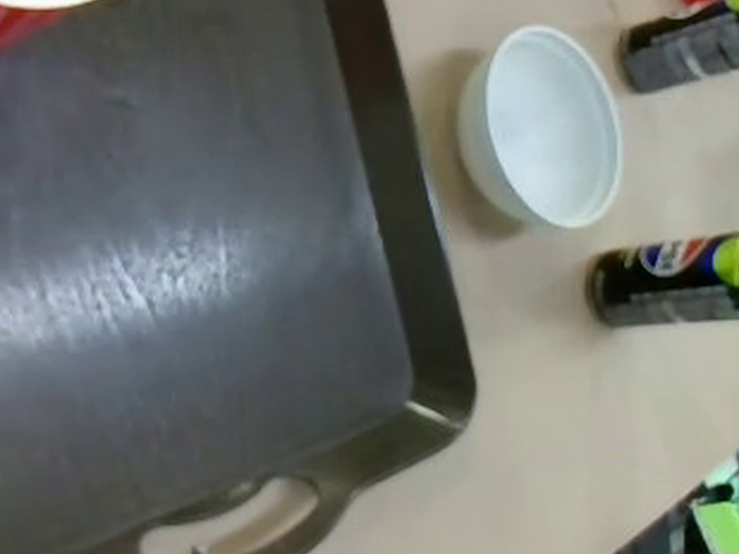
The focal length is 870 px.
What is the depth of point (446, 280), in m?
0.438
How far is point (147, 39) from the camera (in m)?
0.376
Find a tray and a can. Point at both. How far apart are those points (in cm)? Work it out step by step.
Tray: at (130, 278), depth ≈ 35.8 cm
Can: at (713, 278), depth ≈ 46.9 cm
Offset across the image ≈ 29.3 cm
Depth offset = 46.9 - 35.8 = 11.1 cm
Total distance = √(offset across the image² + depth offset²) = √(29.3² + 11.1²) = 31.3 cm
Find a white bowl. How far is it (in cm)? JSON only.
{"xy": [539, 127], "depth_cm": 51.8}
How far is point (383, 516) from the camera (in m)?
0.427
